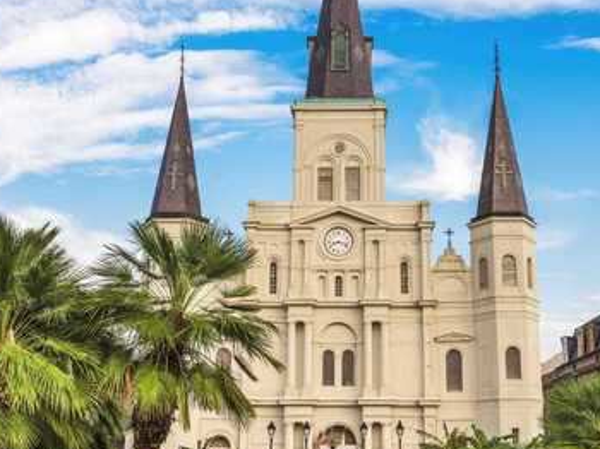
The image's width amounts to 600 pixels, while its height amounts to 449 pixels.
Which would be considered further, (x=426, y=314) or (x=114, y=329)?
(x=426, y=314)

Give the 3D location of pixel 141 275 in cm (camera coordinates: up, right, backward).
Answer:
(-81, -251, -1424)

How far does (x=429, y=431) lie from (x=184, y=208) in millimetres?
18891

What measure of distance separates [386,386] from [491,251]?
9587 mm

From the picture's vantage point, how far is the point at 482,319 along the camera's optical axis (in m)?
49.1

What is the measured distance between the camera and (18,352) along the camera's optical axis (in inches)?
484

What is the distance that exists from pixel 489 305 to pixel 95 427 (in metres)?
36.7

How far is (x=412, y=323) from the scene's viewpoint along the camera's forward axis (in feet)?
165

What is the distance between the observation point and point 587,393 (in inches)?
493

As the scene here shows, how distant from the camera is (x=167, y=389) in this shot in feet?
44.1

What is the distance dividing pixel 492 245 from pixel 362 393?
36.1ft

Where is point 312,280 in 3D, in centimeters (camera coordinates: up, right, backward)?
(-322, 76, -5082)

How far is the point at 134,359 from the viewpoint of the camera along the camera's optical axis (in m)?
14.1

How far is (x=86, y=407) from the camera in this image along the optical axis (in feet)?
43.1

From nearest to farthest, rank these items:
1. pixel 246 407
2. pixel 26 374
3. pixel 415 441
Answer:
pixel 26 374 < pixel 246 407 < pixel 415 441

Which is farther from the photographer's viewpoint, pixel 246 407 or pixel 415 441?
pixel 415 441

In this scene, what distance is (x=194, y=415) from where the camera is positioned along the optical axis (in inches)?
1965

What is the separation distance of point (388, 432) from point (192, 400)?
115ft

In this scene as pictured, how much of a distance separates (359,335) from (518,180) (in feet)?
42.1

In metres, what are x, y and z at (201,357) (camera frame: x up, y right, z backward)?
(-2.14, -1.58, -14.33)

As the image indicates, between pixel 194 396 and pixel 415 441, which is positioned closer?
pixel 194 396

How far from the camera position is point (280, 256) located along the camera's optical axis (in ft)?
169

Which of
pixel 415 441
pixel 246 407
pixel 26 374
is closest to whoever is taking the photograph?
pixel 26 374
